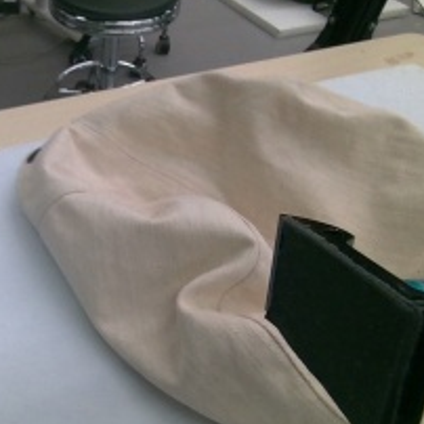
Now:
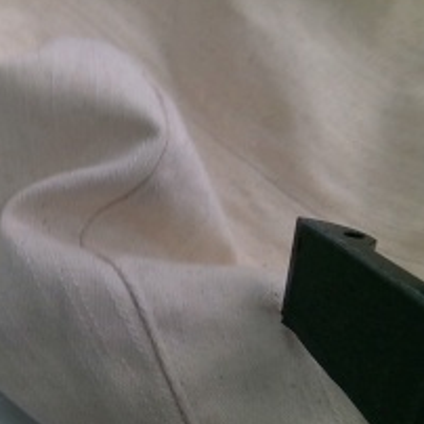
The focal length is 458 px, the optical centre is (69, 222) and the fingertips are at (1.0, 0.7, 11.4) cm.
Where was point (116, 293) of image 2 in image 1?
[258, 331]
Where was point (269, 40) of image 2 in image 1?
[289, 175]
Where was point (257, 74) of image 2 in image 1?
[287, 195]
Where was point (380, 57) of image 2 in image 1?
[358, 173]
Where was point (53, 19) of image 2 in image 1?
[143, 178]
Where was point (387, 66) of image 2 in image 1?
[363, 177]
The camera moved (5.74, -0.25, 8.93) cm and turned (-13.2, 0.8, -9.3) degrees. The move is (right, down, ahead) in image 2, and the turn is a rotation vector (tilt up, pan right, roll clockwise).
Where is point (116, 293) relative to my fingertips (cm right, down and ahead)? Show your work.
Match in image 1: (258, 331)
Lens distortion: small
With the camera's turn undone = (258, 331) rotated by (13.2, -0.8, 9.3) degrees = (233, 251)
Disparity in x = 233 - 116 = 117 px
Pixels from centre = 233 - 69 = 164 px
Depth = (focal length * move right - pixels from centre * move ahead) / disparity = (458 * 5.74 - 164 * 8.93) / 117 = (2628.92 - 1464.52) / 117 = 1164.4 / 117 = 10.0 cm
Right of the camera = (x - centre x) * depth / focal length = (116 - 69) * 10.0 / 458 = 1.0 cm
Down from the camera = (y - centre y) * depth / focal length = (293 - 222) * 10.0 / 458 = 1.6 cm
Offset = (right, down, depth) - fingertips = (1.0, 1.6, 10.0) - (1.0, 0.7, 11.4) = (0.0, 0.9, -1.4) cm
Between the fingers? yes
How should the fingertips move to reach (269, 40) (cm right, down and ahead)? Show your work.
Match in image 1: (289, 175)
Lens distortion: small
With the camera's turn undone = (289, 175) rotated by (13.2, -0.8, 9.3) degrees = (304, 103)
Disparity in y = 103 - 40 = 63 px
Pixels from centre = 103 - 222 = -119 px
Depth = (focal length * move down - pixels from centre * move ahead) / disparity = (458 * (-0.25) - (-119) * 8.93) / 63 = (-114.5 - (-1062.67)) / 63 = 948.17 / 63 = 15.1 cm
Right of the camera = (x - centre x) * depth / focal length = (269 - 69) * 15.1 / 458 = 6.6 cm
Down from the camera = (y - centre y) * depth / focal length = (40 - 222) * 15.1 / 458 = -6.0 cm
Offset = (right, down, depth) - fingertips = (6.6, -6.0, 15.1) - (1.0, 0.7, 11.4) = (5.6, -6.7, 3.7) cm
Between the fingers? no
